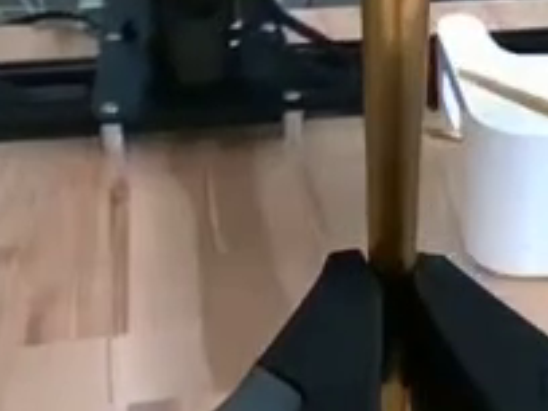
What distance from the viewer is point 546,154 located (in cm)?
35.9

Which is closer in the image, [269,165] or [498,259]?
[498,259]

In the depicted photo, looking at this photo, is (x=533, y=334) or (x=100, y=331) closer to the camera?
(x=533, y=334)

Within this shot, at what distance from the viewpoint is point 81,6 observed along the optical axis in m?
0.662

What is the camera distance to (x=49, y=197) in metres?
0.468

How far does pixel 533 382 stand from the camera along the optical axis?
72 millimetres

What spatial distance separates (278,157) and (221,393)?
18.2 centimetres

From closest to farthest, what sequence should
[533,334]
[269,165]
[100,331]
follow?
[533,334]
[100,331]
[269,165]

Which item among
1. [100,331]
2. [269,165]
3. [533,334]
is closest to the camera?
[533,334]

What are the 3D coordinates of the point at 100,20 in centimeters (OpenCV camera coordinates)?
(-11.9, -12.9, 60.1)

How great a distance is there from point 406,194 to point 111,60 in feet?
1.557

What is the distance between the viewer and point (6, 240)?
43.6 cm

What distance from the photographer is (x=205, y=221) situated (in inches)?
17.69

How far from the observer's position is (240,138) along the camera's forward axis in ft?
1.701

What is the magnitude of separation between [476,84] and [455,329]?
385 millimetres

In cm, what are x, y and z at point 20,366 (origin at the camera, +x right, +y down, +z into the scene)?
(-10.2, 6.5, 36.5)

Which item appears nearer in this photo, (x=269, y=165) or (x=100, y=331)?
(x=100, y=331)

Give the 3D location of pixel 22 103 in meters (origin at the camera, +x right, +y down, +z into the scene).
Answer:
(-0.148, -0.061, 0.520)

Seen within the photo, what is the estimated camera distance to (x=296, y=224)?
44.6 centimetres

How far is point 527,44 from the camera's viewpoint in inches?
23.68

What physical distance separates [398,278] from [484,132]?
0.940 ft

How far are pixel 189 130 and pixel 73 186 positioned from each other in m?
0.083

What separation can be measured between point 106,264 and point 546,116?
24.2 cm
